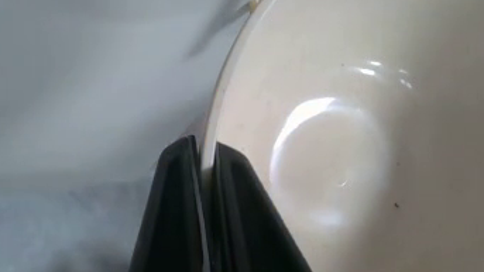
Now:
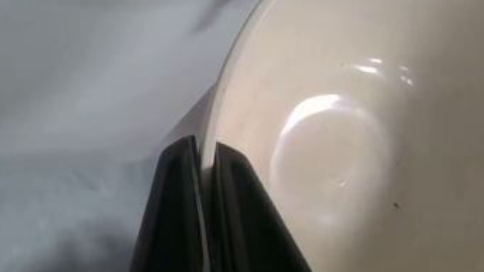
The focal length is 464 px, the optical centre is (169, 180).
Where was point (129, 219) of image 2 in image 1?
[123, 238]
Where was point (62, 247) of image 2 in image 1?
[57, 267]
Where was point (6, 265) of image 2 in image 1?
out of view
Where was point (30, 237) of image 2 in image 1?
[25, 256]
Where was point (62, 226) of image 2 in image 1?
[58, 245]
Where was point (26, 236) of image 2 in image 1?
[21, 255]
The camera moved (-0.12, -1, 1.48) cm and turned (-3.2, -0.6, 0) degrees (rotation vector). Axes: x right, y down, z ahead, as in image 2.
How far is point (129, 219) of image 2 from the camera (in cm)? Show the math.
In image 1: (123, 238)
Lens distortion: small
Corrected for the turn = (123, 238) rotated by (3.2, 0.6, 0) degrees = (128, 212)
Shift in y = 212 - 219 = -7 px, too small to triangulate
Estimated depth ≈ 78.8 cm
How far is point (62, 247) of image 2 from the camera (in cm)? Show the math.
In image 1: (57, 267)
Lens distortion: small
Corrected for the turn = (57, 267) rotated by (3.2, 0.6, 0) degrees = (63, 240)
Shift in y = 240 - 247 = -7 px, too small to triangulate
Estimated depth ≈ 74.2 cm
